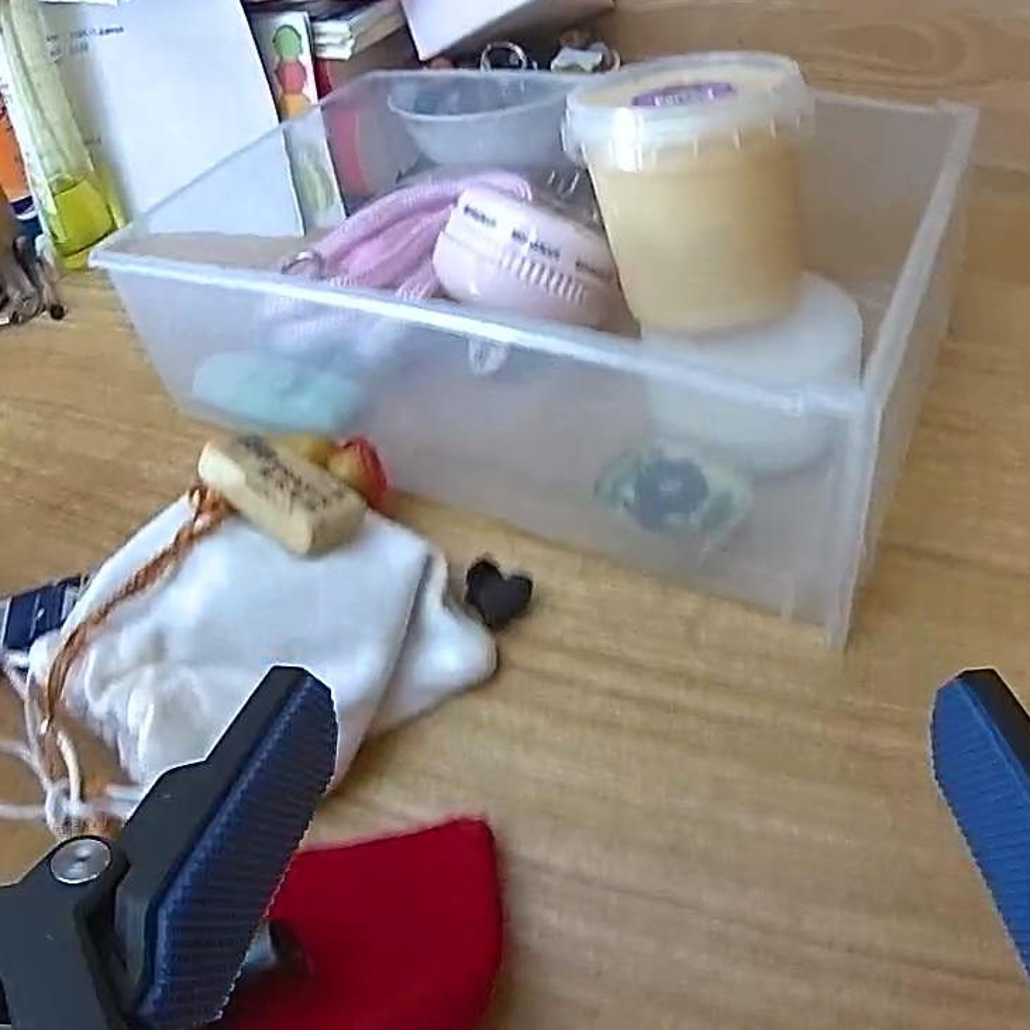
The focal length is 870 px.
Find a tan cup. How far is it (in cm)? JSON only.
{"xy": [685, 145], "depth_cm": 20.0}
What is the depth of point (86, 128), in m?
0.39
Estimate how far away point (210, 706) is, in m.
0.16
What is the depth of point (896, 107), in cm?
26.3
